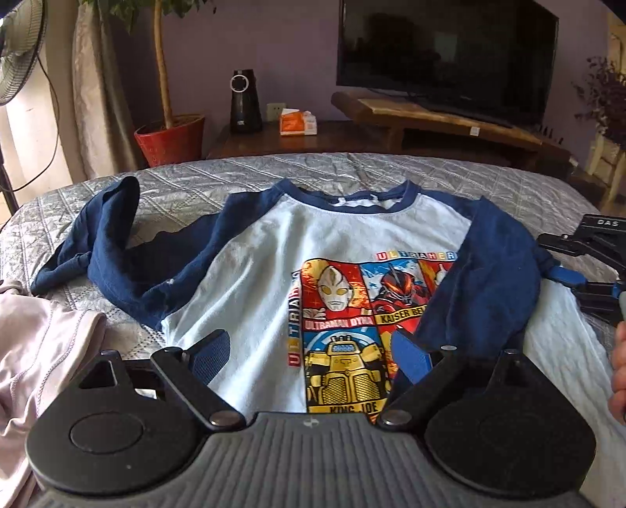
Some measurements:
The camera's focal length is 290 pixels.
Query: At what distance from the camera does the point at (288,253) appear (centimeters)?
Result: 23.8 centimeters.
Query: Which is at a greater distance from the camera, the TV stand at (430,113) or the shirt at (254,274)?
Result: The TV stand.
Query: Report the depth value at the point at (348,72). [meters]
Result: 0.771 meters.
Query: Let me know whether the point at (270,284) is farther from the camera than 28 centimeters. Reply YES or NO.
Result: NO.
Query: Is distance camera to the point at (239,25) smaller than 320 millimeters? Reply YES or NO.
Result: NO.
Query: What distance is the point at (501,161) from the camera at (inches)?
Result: 33.6 inches.
